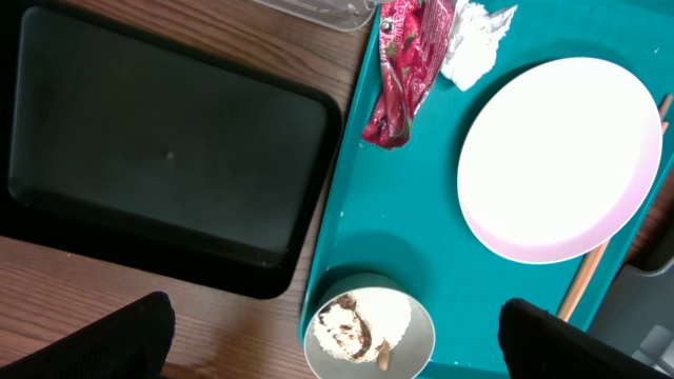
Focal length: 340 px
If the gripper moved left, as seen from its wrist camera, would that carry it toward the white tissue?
no
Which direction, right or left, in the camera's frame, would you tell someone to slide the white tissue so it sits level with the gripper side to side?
left
